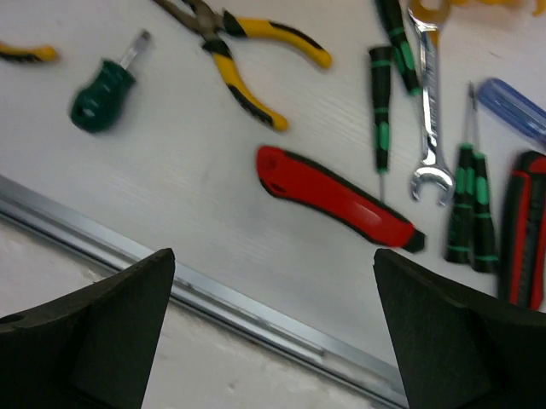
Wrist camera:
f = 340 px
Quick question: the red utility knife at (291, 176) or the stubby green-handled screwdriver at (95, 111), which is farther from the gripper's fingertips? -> stubby green-handled screwdriver
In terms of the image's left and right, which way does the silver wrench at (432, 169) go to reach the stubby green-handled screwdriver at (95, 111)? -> left
